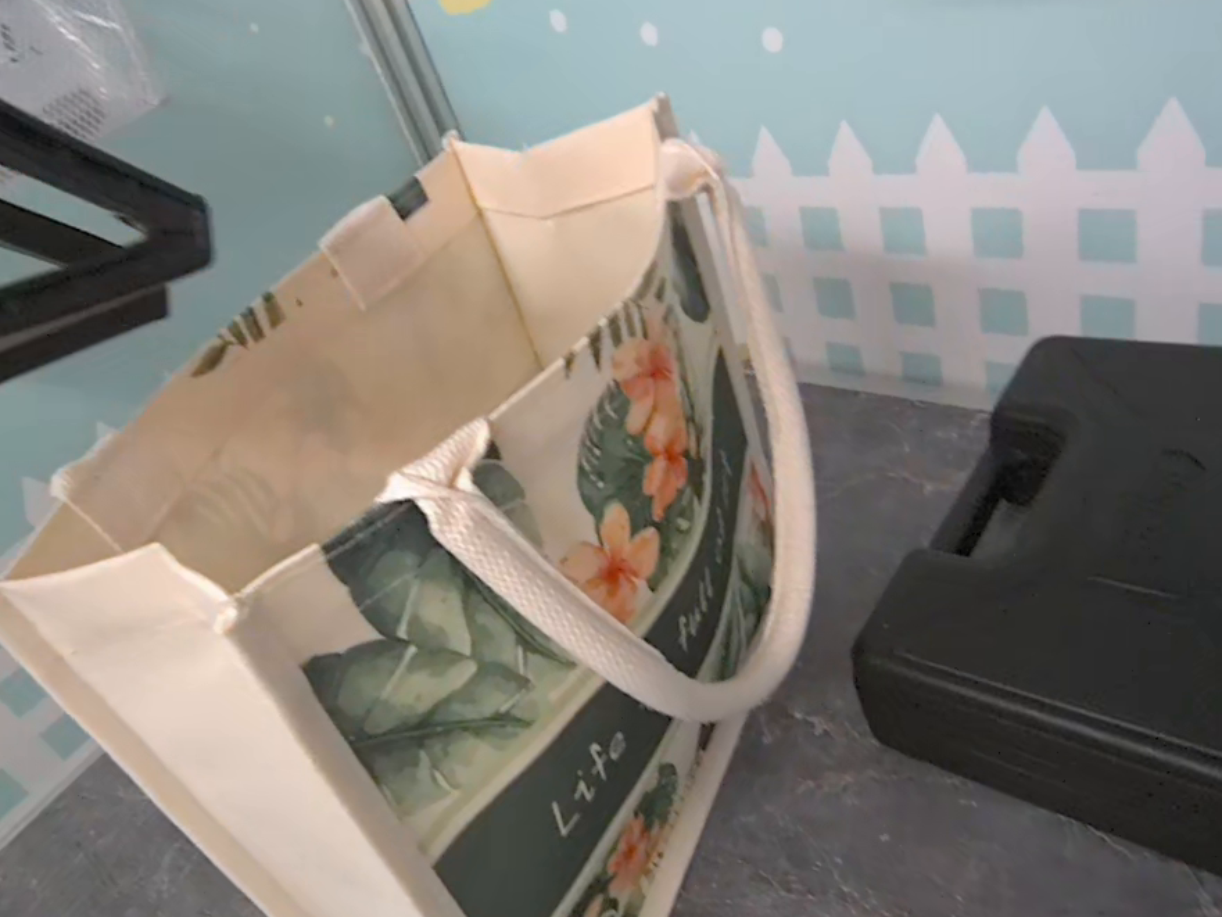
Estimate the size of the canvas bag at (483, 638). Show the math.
Real span ≈ 28.6 cm
Edge pixels: (234, 880), (783, 349)
Span in the image = √((783 − 234)² + (880 − 349)²) = 764 px
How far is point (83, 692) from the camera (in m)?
0.304
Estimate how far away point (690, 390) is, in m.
0.330
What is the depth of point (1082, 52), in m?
0.466
